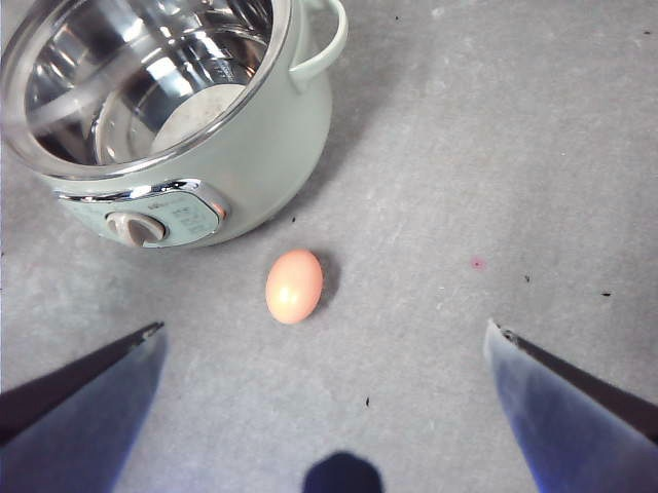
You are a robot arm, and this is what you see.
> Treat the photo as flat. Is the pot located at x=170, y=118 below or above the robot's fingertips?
above
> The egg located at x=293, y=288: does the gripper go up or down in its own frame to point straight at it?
down
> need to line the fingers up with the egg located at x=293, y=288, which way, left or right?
left
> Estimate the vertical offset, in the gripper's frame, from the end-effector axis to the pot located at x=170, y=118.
2.4 cm up
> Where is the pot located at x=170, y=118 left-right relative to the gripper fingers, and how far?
16.1 cm to the left
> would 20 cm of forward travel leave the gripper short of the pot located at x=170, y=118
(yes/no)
yes
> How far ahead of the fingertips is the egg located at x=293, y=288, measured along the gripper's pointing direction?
19.2 cm
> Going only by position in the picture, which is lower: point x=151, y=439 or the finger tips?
point x=151, y=439
